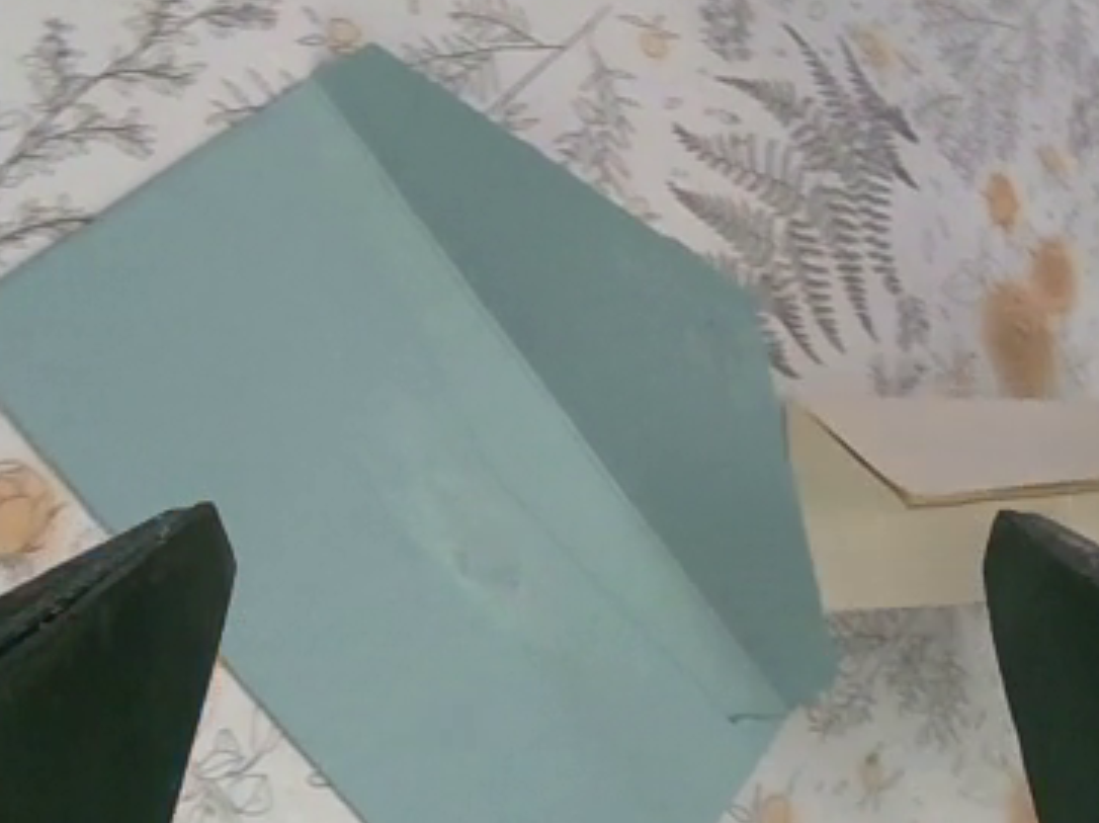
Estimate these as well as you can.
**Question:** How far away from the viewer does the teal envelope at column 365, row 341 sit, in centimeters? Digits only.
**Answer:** 32.0

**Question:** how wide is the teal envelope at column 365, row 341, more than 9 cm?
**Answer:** yes

